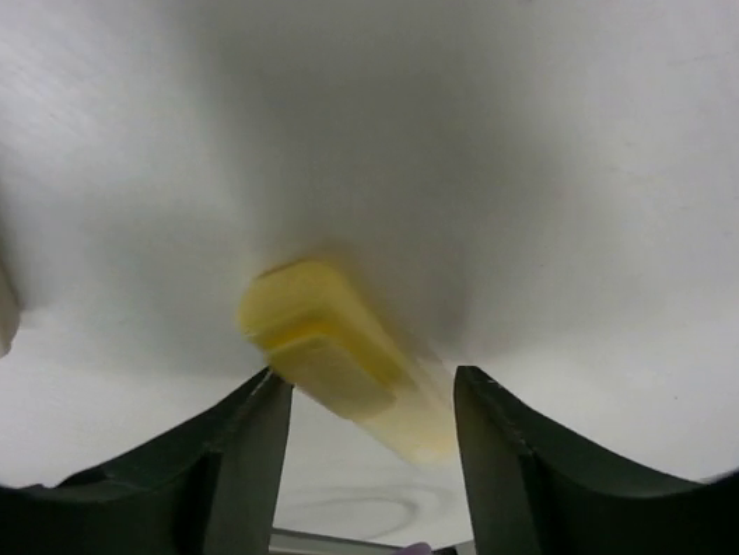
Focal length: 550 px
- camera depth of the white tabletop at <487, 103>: 8.5cm
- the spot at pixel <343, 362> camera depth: 11.6cm
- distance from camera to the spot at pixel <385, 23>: 7.3cm
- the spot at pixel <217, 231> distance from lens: 10.2cm
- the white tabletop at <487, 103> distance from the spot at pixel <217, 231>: 5.2cm
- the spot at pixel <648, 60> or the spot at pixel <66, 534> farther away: the spot at pixel <648, 60>
